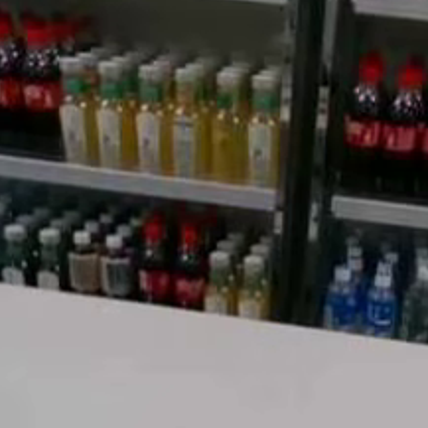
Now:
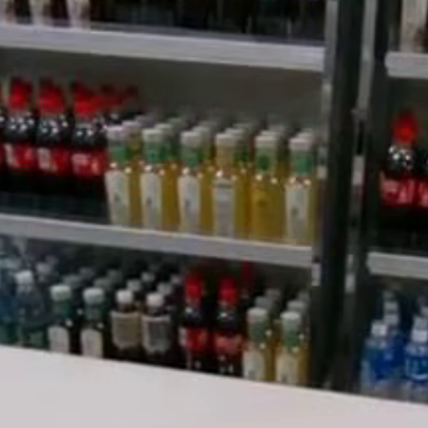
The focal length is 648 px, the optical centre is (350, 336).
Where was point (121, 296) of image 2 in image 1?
[78, 238]
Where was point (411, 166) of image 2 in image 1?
[376, 108]
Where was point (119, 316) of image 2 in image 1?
[76, 258]
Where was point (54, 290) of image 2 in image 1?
[7, 231]
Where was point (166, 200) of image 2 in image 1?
[124, 137]
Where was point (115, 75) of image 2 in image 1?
[68, 4]
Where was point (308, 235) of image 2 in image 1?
[271, 179]
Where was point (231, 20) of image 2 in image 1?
out of view
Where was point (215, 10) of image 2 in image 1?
out of view
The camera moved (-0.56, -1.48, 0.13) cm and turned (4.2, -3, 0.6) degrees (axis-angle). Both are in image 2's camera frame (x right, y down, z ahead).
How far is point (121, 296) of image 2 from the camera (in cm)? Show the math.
Same point in image 1: (78, 238)
Lens distortion: small
With the camera's turn undone = (78, 238) rotated by (-4.2, 3, -0.6) degrees = (118, 290)
Shift in y = 290 - 296 = -6 px, too small to triangulate
Depth ≈ 136.4 cm
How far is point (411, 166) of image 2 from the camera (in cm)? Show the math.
Same point in image 1: (376, 108)
Lens distortion: small
With the camera's turn undone = (376, 108) rotated by (-4.2, 3, -0.6) degrees = (407, 159)
Shift in y = 159 - 166 = -7 px, too small to triangulate
Depth ≈ 120.4 cm
